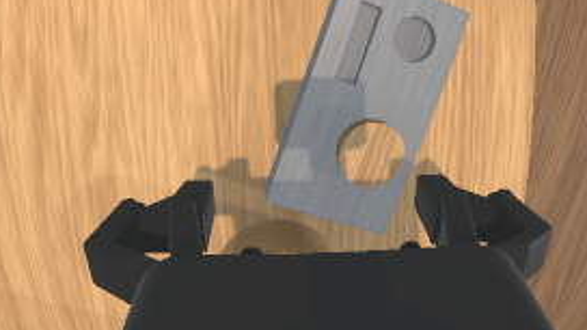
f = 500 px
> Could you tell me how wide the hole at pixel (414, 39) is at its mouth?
2.0 centimetres
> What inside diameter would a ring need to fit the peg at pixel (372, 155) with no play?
3.0 centimetres
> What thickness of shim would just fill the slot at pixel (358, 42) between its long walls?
1.0 centimetres
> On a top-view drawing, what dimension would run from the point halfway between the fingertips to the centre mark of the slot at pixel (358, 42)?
5.0 centimetres
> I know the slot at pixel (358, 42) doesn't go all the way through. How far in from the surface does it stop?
0.7 centimetres
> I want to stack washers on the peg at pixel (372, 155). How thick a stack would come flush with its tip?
0.8 centimetres
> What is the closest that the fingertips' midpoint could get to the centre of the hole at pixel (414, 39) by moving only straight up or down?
6.9 centimetres
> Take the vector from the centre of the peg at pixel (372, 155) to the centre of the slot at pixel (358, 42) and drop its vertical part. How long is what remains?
4.9 centimetres
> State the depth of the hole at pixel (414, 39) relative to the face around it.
0.7 centimetres
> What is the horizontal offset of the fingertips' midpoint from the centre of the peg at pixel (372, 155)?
3.4 centimetres
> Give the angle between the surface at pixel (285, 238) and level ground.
90°
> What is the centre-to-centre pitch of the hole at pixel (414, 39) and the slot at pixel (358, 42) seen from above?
2.6 centimetres
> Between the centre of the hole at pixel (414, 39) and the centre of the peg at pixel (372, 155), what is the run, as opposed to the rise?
5.4 centimetres
